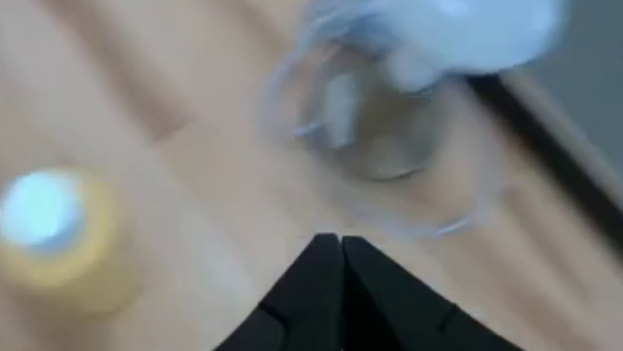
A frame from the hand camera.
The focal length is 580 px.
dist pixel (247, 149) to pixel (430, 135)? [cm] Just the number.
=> 13.3
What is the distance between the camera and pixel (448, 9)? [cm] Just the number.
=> 27.2
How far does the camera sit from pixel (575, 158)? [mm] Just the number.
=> 448
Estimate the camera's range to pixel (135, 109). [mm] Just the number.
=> 400
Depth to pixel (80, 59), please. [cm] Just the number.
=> 40.4
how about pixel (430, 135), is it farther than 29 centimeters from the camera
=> yes
